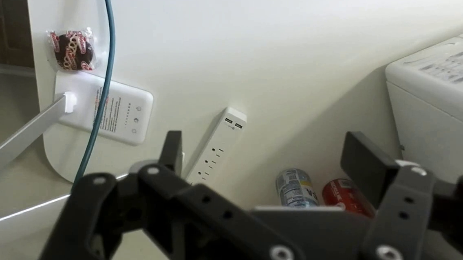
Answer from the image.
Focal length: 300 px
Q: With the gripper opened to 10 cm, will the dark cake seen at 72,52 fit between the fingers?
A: Yes.
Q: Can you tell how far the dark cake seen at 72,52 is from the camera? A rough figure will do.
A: 20 in.
